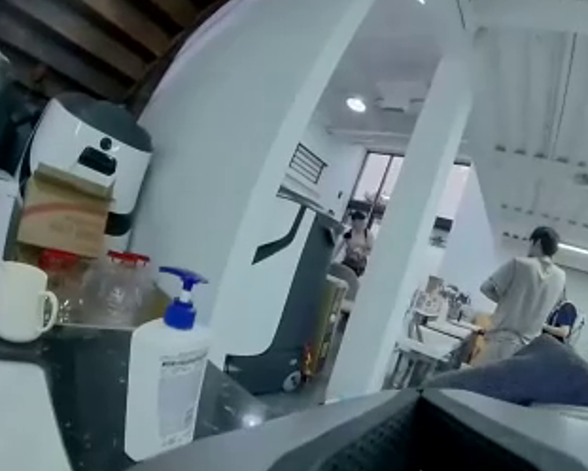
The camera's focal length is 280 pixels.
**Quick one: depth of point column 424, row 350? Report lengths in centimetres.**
Point column 424, row 350 appears at a camera distance of 157.3 centimetres.

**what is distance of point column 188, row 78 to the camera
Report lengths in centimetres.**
The z-distance from the camera to point column 188, row 78 is 178.3 centimetres.

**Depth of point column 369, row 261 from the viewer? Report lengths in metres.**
Along the camera's viewing axis, point column 369, row 261 is 1.552 metres out.

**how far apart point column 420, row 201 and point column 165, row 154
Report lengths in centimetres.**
The segment joining point column 420, row 201 and point column 165, row 154 has a length of 137.9 centimetres.

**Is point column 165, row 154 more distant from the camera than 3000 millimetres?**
no

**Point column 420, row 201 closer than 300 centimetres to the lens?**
yes

